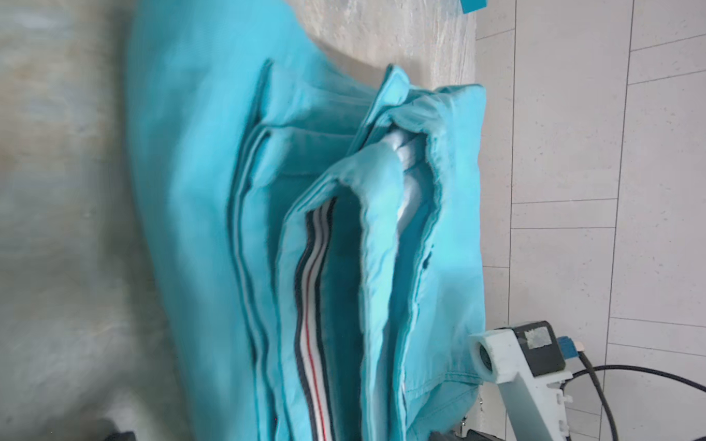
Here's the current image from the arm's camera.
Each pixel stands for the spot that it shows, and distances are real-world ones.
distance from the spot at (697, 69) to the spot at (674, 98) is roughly 3.3 cm
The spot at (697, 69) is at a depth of 51.6 cm.
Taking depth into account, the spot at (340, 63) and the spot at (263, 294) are 13.9 cm apart.
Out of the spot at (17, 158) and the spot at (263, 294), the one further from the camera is the spot at (263, 294).
